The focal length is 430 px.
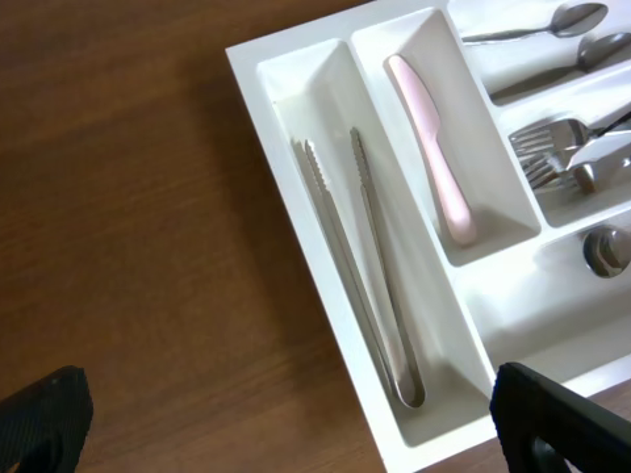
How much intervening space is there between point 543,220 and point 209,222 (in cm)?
26.0

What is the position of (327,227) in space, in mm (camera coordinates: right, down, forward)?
(10, -7, 356)

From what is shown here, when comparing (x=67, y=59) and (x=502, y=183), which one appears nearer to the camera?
(x=502, y=183)

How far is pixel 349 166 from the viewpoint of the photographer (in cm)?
36.6

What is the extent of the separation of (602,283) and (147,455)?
0.40m

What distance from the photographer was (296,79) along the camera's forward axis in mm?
355

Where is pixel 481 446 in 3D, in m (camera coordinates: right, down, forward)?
(0.132, 0.167, 0.344)

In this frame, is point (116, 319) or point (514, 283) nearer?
point (116, 319)

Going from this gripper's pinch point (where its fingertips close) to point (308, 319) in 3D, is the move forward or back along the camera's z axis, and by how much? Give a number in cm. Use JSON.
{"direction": "forward", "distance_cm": 25.3}

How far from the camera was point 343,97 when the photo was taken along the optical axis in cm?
36.2

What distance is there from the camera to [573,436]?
0.234 ft

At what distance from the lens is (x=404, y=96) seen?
1.237 feet

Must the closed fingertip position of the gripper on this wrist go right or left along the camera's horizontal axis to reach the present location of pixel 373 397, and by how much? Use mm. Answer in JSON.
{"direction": "right", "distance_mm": 46}

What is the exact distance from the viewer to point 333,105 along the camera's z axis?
37.1 cm

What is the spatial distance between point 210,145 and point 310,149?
0.09 metres

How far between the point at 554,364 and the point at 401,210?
0.541ft

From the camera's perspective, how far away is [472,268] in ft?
1.04

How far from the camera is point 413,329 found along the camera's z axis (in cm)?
35.0

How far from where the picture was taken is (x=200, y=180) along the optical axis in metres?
0.36

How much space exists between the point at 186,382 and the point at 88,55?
0.971 ft

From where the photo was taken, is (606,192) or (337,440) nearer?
(337,440)

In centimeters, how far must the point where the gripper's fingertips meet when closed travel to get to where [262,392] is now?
26.1

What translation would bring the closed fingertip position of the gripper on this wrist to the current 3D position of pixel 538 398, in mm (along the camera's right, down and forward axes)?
(47, -4, -14)

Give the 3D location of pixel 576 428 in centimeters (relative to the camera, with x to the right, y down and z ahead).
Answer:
(4.2, 3.1, 7.1)

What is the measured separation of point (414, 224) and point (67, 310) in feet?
0.93
